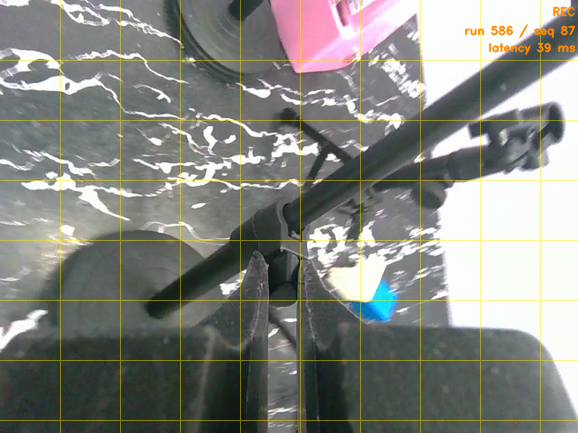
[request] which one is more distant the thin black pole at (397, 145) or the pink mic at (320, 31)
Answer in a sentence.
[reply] The pink mic is further away.
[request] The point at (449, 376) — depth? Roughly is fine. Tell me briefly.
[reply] 3 cm from the camera.
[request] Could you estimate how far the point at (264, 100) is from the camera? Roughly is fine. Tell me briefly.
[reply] Depth: 35 cm.
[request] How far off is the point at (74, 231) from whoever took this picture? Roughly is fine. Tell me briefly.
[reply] 23 cm or so.
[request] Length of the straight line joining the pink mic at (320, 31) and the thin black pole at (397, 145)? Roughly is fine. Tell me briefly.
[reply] Looks like 28 cm.
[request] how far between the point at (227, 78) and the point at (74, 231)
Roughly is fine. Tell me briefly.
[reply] roughly 18 cm
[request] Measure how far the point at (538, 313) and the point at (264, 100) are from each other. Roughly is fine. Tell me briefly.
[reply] Around 45 cm.
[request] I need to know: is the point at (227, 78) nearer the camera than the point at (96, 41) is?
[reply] No.
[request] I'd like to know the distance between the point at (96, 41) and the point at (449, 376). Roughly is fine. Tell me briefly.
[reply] Around 30 cm.
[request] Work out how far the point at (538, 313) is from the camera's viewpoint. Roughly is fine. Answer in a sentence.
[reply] It's 47 cm away.
